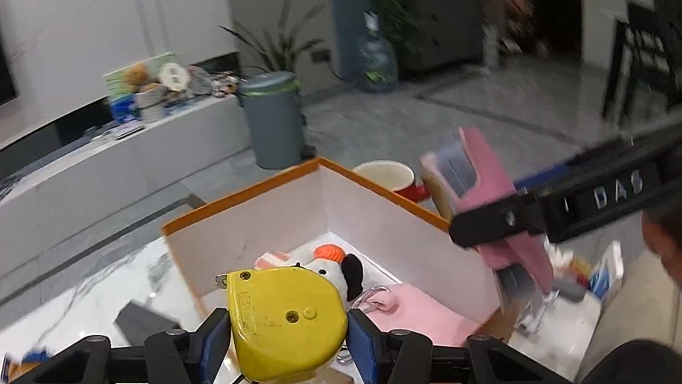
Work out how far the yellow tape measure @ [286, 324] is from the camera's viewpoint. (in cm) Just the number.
12.7
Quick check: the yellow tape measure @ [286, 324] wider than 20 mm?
yes
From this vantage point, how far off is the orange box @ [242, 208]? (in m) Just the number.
0.380
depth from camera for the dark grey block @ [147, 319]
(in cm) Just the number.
30.0
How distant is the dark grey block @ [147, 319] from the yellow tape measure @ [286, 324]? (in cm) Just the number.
22.1
